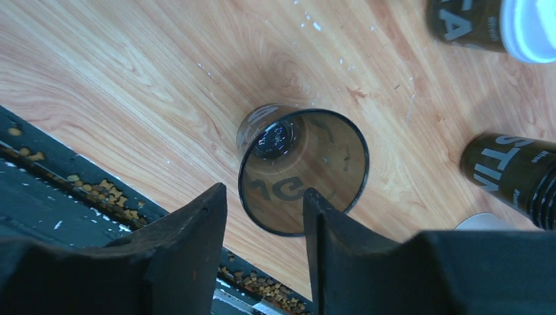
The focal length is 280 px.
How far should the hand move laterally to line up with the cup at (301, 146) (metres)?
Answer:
right: 0.030 m
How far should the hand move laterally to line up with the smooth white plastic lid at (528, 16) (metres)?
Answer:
right: 0.165 m
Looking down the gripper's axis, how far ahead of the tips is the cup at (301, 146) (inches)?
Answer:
~3.4 in
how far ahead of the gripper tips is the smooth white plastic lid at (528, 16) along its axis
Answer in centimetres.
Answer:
~10.0 cm
